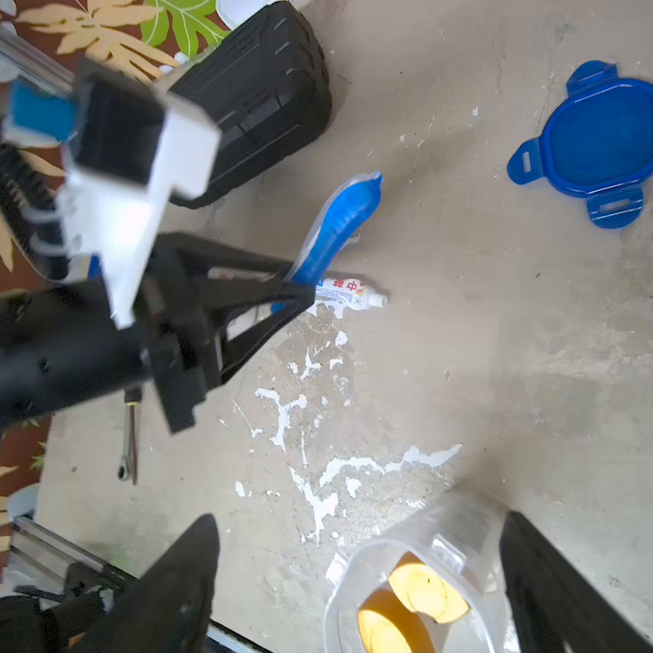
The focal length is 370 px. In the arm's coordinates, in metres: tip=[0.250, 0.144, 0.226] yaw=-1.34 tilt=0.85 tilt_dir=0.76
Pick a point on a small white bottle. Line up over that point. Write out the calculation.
Small white bottle: at (345, 291)
Going straight down, the gripper lands at: (500, 461)
Offset right in the picture ≈ -0.128 m
Offset up in the picture ≈ 0.142 m
Picture right, in the arm's axes = (cos(yaw), sin(yaw)) = (cos(-1.34), sin(-1.34)) = (0.229, -0.973)
Picture up, in the arm's axes = (-sin(yaw), cos(yaw)) = (0.973, 0.229)
Move = offset right · picture right + offset up · picture up = -0.128 · (0.229, -0.973) + 0.142 · (0.973, 0.229) = (0.109, 0.157) m
New position = tip + move = (0.250, 0.144) + (0.109, 0.157) = (0.359, 0.301) m
Distance to move = √(0.109² + 0.157²) = 0.191 m
Lined up before moving (within 0.02 m)? 0.191 ≥ 0.02, so no
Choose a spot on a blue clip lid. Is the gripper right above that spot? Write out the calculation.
Blue clip lid: at (614, 128)
Going straight down, the gripper lands at: (500, 461)
Offset right in the picture ≈ 0.101 m
Offset up in the picture ≈ 0.226 m
Picture right, in the arm's axes = (cos(yaw), sin(yaw)) = (cos(-1.34), sin(-1.34)) = (0.229, -0.973)
Picture up, in the arm's axes = (-sin(yaw), cos(yaw)) = (0.973, 0.229)
Move = offset right · picture right + offset up · picture up = 0.101 · (0.229, -0.973) + 0.226 · (0.973, 0.229) = (0.243, -0.047) m
New position = tip + move = (0.250, 0.144) + (0.243, -0.047) = (0.493, 0.097) m
Distance to move = √(0.243² + (-0.047)²) = 0.248 m
Lined up (within 0.02 m)? 0.248 ≥ 0.02, so no
